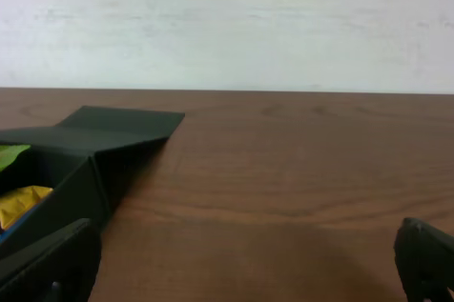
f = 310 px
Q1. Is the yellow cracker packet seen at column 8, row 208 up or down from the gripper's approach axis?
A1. Down

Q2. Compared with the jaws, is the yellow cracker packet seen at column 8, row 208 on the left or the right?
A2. Left

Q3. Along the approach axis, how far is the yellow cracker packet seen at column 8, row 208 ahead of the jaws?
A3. 12.4 cm

